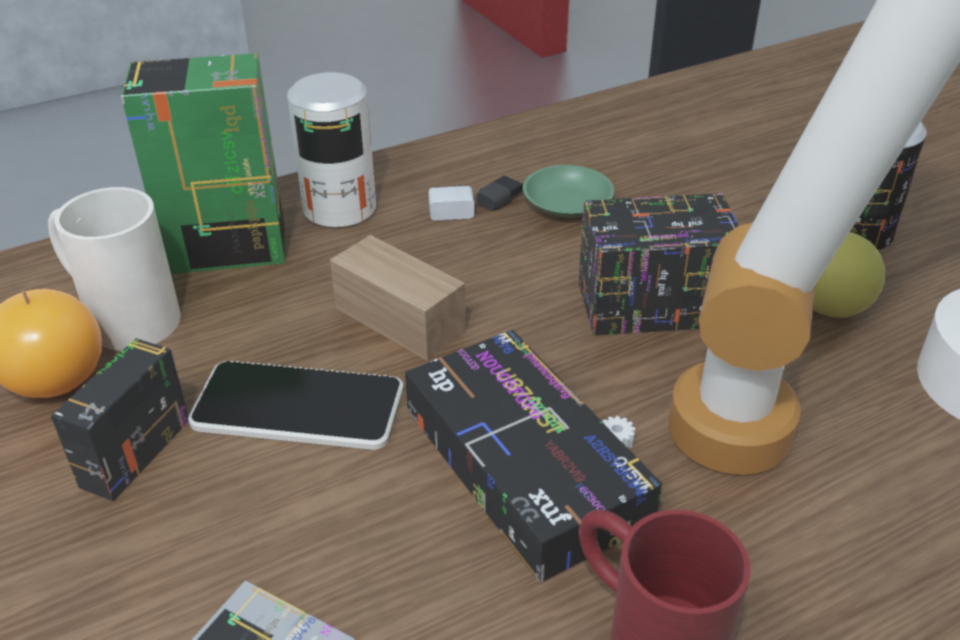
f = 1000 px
Tell me how far it is between the bowl at pixel (566, 189) and the ball at pixel (850, 279).

286 mm

Which is nearer to us in this shot, pixel (150, 526) or the can at pixel (333, 149)?

pixel (150, 526)

Guess how far the plug at pixel (498, 193) is from the lens.

905 mm

Estimate depth: the bowl at pixel (566, 189).

933 mm

Of pixel (493, 473) and the ball at pixel (850, 279), which has the smaller depth?

pixel (493, 473)

Tell me the distance from the viewpoint to pixel (891, 267).

842 mm

Does the camera see pixel (582, 13) from a shorter distance than pixel (291, 198)?

no

Range to pixel (118, 349)?

764 mm

